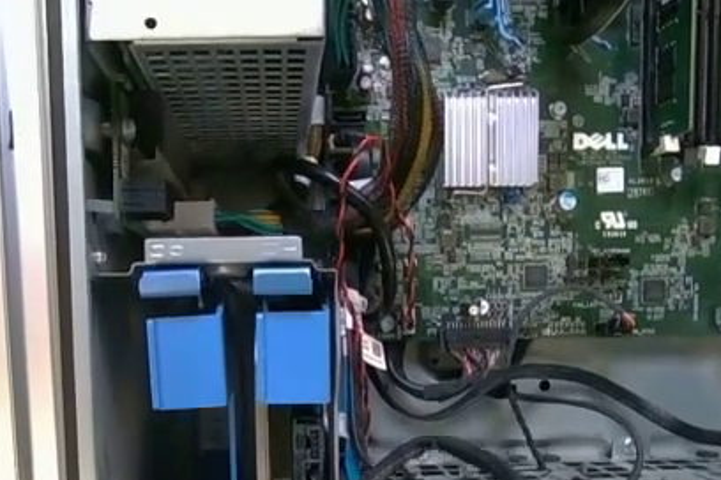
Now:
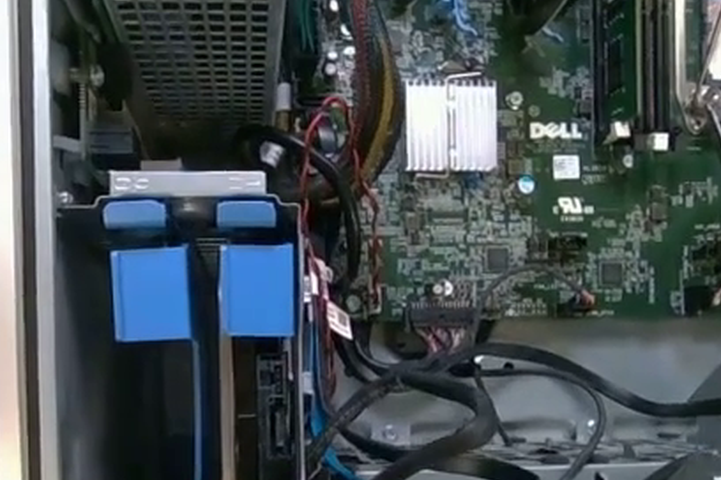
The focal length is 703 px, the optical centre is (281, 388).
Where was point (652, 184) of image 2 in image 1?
[701, 197]
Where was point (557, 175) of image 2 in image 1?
[601, 189]
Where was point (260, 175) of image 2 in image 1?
[296, 239]
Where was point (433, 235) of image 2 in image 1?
[470, 252]
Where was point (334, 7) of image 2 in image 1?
[370, 17]
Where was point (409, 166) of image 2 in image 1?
[446, 183]
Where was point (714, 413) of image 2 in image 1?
out of view
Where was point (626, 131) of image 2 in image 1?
[676, 145]
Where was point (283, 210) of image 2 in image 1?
[320, 275]
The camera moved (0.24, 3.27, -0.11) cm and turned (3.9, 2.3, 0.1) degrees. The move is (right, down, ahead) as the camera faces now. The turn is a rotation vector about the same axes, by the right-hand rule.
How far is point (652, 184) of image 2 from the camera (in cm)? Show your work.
Same point in image 1: (701, 197)
Lens distortion: small
Without the rotation = (701, 197) rotated by (-3.9, -2.3, -0.1) degrees = (657, 251)
Disparity in y = 251 - 184 = 67 px
Pixels from centre = 251 - 388 = -137 px
Depth = (focal length × move down - pixels from centre × move ahead) / disparity = (703 × 3.27 - (-137) × (-0.11)) / 67 = (2298.81 - 15.07) / 67 = 2283.74 / 67 = 34.1 cm
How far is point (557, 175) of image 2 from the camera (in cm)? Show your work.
Same point in image 1: (601, 189)
Lens distortion: small
Without the rotation = (601, 189) rotated by (-3.9, -2.3, -0.1) degrees = (562, 242)
Disparity in y = 242 - 175 = 67 px
Pixels from centre = 242 - 388 = -146 px
Depth = (focal length × move down - pixels from centre × move ahead) / disparity = (703 × 3.27 - (-146) × (-0.11)) / 67 = (2298.81 - 16.06) / 67 = 2282.75 / 67 = 34.1 cm
